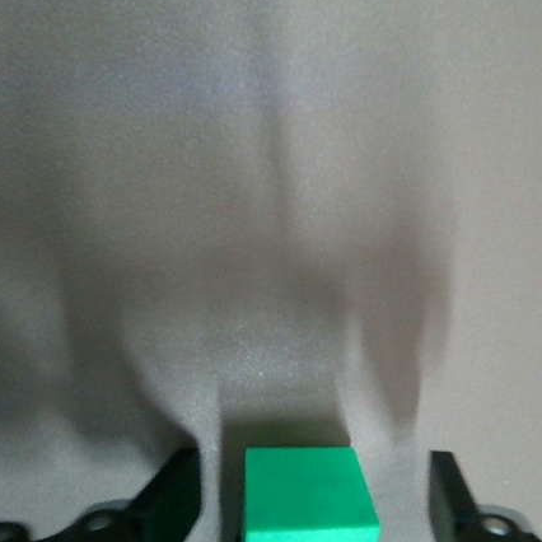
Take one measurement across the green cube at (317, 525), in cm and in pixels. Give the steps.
Actual size ≈ 3.6 cm
Edges: (243, 525), (379, 525)
Size in pixels = 379 − 243 = 136 px
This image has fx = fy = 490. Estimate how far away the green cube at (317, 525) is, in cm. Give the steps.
Distance = focal length × actual size / size in pixels = 490 × 3.6 / 136 = 13.0 cm
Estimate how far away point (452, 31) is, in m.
0.124
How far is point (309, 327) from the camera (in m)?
0.145
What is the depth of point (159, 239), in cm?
12.7
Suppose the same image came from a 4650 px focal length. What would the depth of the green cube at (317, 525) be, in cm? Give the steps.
Distance = focal length × actual size / size in pixels = 4650 × 3.6 / 136 = 123.1 cm
